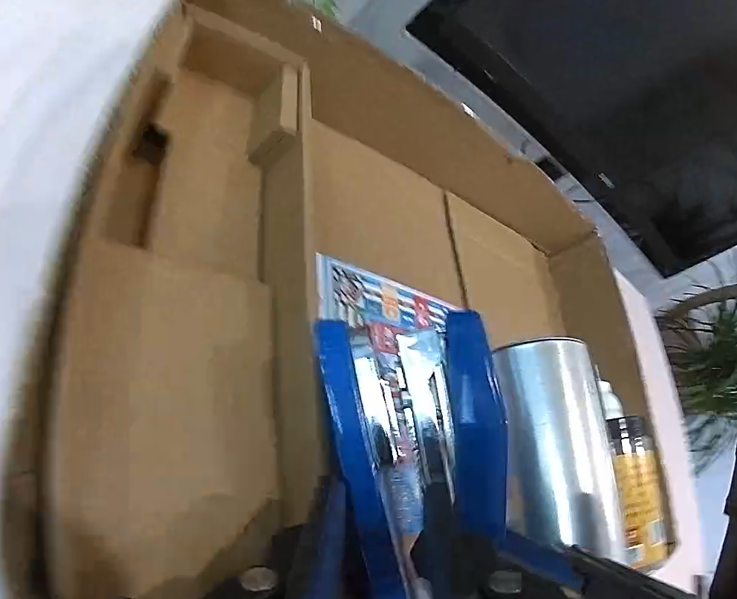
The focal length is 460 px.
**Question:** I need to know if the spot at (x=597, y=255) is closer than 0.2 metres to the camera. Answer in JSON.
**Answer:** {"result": false}

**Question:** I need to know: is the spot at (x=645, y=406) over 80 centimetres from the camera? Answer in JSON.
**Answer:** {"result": false}

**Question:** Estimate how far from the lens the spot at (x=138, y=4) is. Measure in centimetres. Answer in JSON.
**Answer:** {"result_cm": 28.6}

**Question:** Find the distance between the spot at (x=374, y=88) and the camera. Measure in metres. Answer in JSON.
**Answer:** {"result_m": 0.295}

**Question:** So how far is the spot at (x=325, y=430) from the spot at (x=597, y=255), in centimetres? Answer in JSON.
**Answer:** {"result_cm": 40.3}

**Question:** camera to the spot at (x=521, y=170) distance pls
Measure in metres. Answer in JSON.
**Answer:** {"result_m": 0.372}

